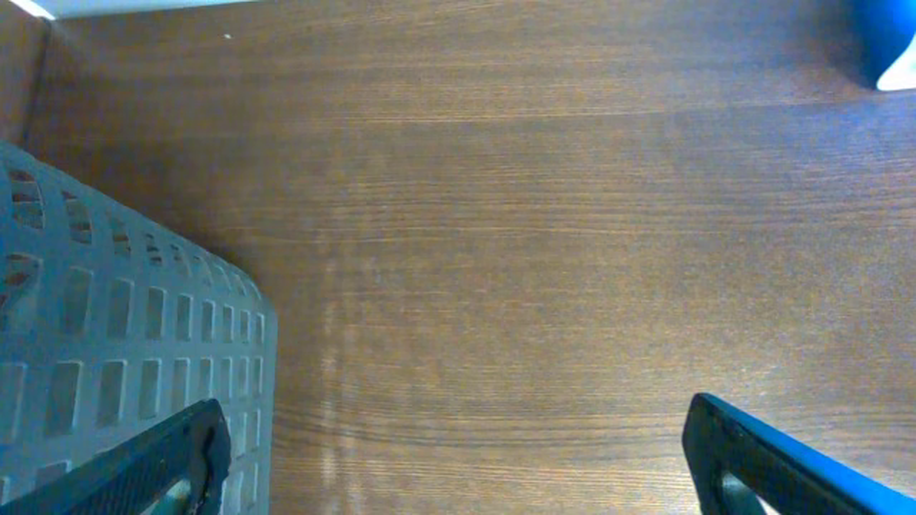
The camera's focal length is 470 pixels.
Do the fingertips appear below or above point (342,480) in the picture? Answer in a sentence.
In the picture, the fingertips are above point (342,480).
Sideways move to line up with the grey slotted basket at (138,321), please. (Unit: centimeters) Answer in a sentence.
Lining my fingers up with the grey slotted basket at (138,321) takes a sideways move of 15.2 cm to the left.
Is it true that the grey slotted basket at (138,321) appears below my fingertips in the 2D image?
No.
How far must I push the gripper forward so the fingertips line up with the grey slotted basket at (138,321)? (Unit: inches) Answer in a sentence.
Counting only the direction the gripper points, the grey slotted basket at (138,321) is ahead of the jaw tips by 4.4 in.
